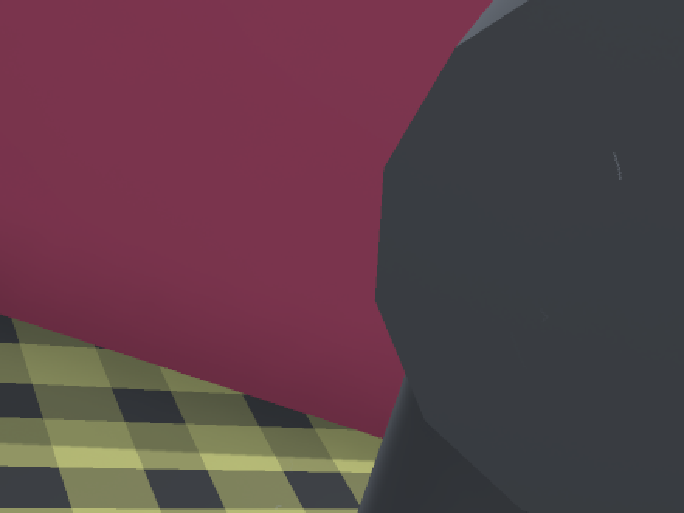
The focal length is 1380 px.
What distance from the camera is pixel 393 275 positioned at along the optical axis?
220mm

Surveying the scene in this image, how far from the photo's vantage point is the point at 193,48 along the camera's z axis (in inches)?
17.12

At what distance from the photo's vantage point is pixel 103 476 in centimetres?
40.8

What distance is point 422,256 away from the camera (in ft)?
0.716

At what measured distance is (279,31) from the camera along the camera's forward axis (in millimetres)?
429

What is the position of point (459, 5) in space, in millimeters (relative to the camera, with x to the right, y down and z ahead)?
(36, -76, 417)

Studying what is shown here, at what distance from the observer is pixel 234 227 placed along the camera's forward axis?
0.454m

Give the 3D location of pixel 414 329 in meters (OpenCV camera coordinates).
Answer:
(0.012, 0.012, 0.222)

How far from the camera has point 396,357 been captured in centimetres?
46.1

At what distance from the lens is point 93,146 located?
45.2cm

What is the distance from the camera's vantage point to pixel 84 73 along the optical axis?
0.443 meters

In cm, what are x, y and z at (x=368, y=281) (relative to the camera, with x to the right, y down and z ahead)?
(0.9, 0.8, 45.3)
